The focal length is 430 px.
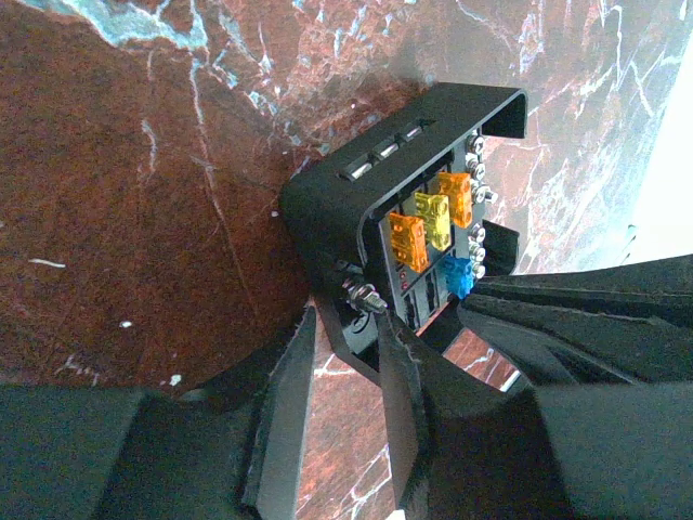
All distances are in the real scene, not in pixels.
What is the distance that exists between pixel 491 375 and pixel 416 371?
0.27 meters

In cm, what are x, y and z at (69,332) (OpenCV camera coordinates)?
(-6.2, 1.6, 9.4)

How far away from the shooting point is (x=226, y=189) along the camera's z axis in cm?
11.0

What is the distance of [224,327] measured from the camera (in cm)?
12.5

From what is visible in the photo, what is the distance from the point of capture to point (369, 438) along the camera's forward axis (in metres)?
0.22

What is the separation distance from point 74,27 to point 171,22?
18 mm

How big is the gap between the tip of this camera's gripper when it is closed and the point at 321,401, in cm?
4.8

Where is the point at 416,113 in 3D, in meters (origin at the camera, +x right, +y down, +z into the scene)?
(0.022, -0.048, 0.138)

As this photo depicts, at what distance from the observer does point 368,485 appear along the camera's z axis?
238 millimetres

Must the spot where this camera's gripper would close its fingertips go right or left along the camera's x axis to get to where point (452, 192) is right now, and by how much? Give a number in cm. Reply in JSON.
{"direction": "right", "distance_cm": 3.9}

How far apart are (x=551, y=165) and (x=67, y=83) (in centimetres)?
26.5

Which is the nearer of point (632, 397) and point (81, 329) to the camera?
point (632, 397)

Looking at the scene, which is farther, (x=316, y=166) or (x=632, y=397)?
(x=316, y=166)

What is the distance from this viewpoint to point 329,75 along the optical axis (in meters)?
0.12

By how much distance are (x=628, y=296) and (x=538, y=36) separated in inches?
5.98

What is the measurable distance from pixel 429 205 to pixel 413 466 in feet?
0.26

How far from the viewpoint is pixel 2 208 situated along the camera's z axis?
0.08 metres

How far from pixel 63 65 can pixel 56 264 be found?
0.04 metres

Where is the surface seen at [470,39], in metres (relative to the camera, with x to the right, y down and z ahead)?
(0.047, -0.086, 0.162)

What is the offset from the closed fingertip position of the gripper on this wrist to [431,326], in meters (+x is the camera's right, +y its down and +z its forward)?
(0.041, 0.009, 0.028)

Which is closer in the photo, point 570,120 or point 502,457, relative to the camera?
point 502,457

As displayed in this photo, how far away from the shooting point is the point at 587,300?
112mm

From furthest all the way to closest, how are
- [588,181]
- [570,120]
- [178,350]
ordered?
1. [588,181]
2. [570,120]
3. [178,350]

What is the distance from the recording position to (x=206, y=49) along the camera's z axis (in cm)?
9.4

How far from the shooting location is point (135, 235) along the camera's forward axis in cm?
9.7

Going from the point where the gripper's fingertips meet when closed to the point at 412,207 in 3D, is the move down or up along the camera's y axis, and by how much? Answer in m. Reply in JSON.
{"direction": "up", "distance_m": 0.034}

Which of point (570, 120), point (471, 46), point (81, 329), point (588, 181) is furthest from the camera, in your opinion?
point (588, 181)
